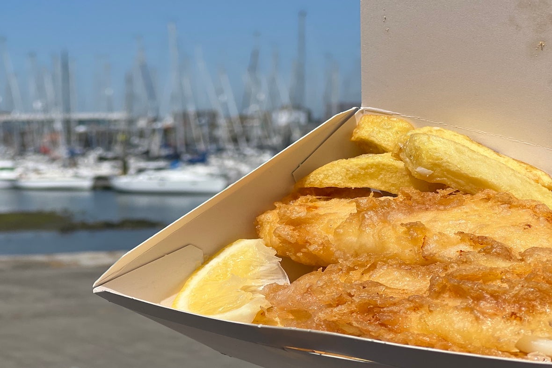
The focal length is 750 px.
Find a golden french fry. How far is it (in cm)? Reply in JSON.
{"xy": [366, 174], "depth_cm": 33.9}
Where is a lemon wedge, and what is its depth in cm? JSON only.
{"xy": [233, 282], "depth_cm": 31.5}
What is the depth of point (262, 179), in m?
0.351
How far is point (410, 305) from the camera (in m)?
0.258
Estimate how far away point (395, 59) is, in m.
0.366
